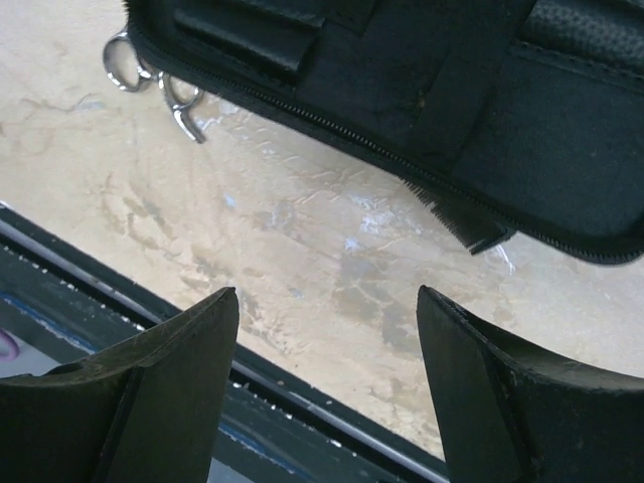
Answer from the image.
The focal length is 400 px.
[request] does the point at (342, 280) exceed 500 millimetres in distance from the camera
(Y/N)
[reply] N
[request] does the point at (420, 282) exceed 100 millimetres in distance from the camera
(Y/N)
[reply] Y
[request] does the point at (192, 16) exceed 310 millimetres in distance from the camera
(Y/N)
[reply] N
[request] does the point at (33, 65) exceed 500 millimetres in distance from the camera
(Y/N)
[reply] N
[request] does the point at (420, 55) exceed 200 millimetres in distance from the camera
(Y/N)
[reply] N
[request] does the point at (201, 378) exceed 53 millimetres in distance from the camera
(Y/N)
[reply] Y
